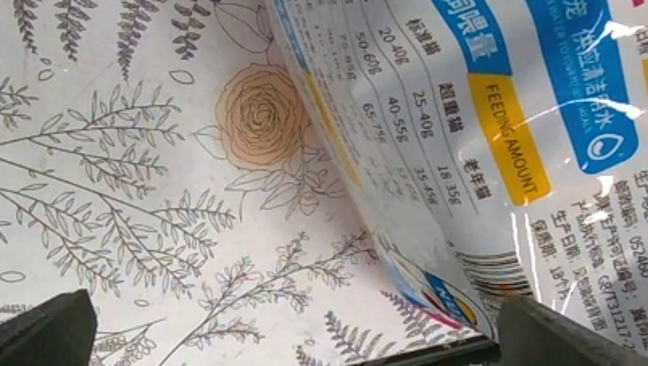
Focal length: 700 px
Prompt: Give the 3D distance separating the point at (162, 255) and the point at (471, 150).
Response: 13.5 cm

Prompt: Say which is nearer to the lens: the point at (471, 150) or the point at (162, 255).
Response: the point at (471, 150)

Prompt: Tell me the distance between the point at (287, 184) and the point at (466, 57).
Response: 13.3 cm

Prompt: Distance between the point at (116, 302) and the point at (128, 297) please
Response: 0.4 cm

